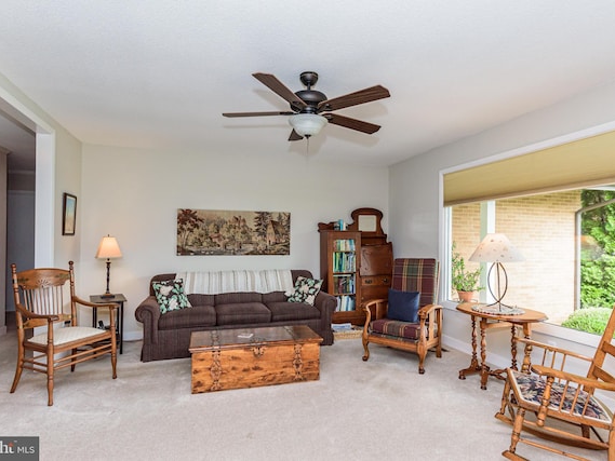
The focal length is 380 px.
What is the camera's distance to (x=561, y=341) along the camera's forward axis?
332 cm

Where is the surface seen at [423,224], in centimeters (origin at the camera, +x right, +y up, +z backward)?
(160, 9, -528)

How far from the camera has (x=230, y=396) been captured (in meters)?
3.14

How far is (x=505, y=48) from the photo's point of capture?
7.92 ft

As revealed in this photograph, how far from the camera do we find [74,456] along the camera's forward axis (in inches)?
89.9

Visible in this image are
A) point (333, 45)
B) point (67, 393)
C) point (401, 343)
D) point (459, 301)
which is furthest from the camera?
point (459, 301)

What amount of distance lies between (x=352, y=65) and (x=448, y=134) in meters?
2.14

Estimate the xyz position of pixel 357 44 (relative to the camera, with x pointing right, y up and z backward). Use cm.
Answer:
(31, 116, -238)

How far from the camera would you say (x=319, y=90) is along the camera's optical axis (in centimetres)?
307

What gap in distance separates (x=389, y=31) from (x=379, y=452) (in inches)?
99.6

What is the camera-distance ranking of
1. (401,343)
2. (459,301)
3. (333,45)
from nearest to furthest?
(333,45) < (401,343) < (459,301)

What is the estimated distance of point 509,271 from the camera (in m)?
4.32

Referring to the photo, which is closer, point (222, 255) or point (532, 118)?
point (532, 118)

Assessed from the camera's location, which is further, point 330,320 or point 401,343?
point 330,320

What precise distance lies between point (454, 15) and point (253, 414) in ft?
9.52

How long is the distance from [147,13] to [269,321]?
332 cm

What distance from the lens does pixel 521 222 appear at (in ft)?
13.8

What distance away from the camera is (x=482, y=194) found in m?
4.28

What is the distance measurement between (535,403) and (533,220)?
250cm

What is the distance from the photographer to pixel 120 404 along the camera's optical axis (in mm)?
2997

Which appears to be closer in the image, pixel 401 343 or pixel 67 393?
pixel 67 393

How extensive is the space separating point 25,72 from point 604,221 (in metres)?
4.88

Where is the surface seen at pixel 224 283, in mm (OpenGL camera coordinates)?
(-1101, -702, -5074)
